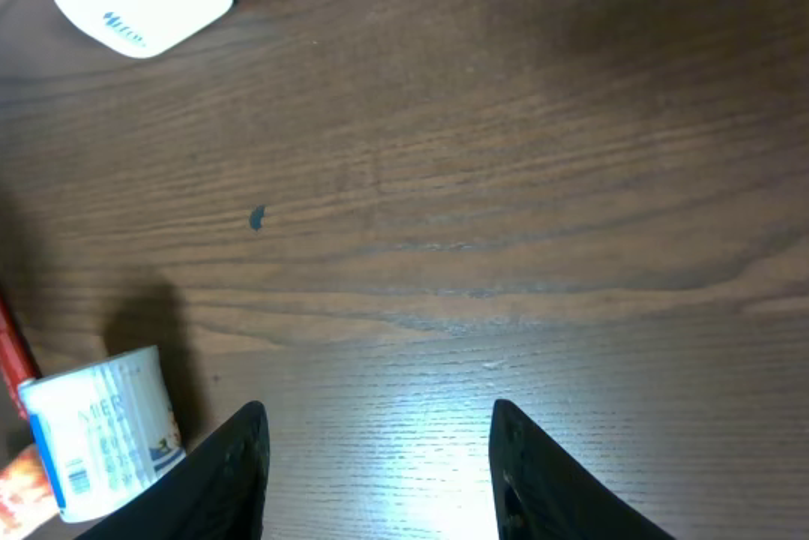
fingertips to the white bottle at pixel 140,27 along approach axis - 25.2cm
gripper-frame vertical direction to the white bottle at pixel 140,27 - up
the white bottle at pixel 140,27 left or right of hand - left
